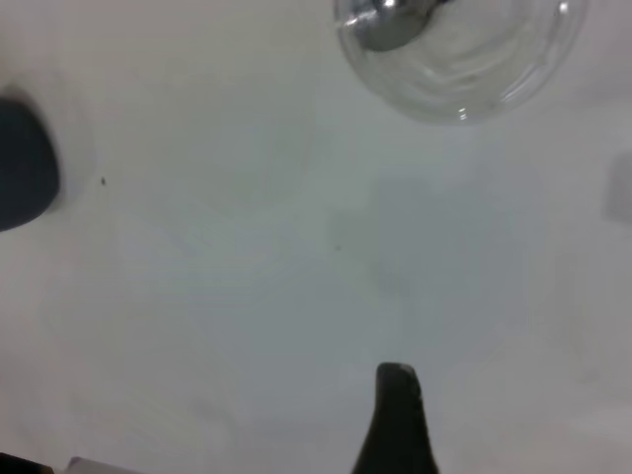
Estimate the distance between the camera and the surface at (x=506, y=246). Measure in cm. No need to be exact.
Seen from the camera, the surface at (x=506, y=246) lies at a depth of 24 cm.

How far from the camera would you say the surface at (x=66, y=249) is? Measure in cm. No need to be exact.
The estimated depth of the surface at (x=66, y=249) from the camera is 46 cm.

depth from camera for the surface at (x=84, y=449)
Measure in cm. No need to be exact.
The surface at (x=84, y=449) appears at a camera distance of 59 cm.

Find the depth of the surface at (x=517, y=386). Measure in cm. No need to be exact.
The camera sees the surface at (x=517, y=386) at a depth of 26 cm.

